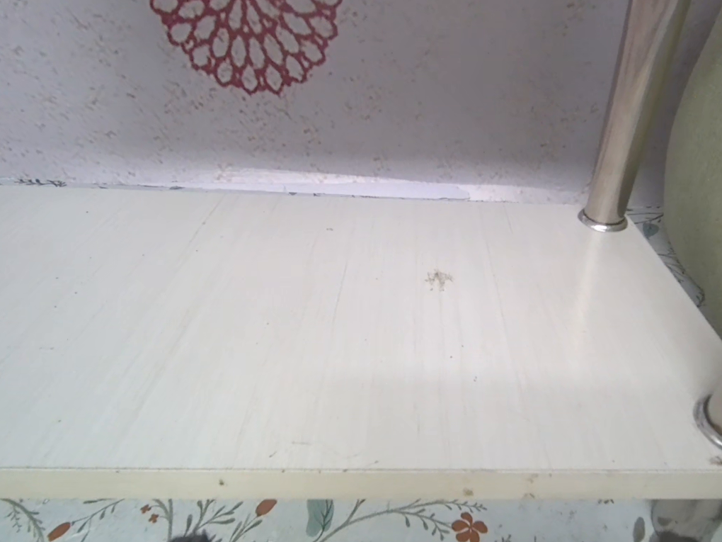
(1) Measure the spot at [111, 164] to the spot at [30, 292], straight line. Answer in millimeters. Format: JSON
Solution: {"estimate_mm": 337}
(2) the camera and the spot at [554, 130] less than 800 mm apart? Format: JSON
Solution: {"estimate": true}
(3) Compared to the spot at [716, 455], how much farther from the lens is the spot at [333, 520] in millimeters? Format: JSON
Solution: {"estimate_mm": 64}
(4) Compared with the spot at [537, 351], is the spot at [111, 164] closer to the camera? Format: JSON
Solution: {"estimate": false}
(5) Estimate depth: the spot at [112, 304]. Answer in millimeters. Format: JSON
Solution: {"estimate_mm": 241}
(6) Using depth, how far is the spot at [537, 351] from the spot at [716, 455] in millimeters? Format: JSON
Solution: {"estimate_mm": 75}
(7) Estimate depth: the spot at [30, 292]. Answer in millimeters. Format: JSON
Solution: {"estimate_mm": 251}
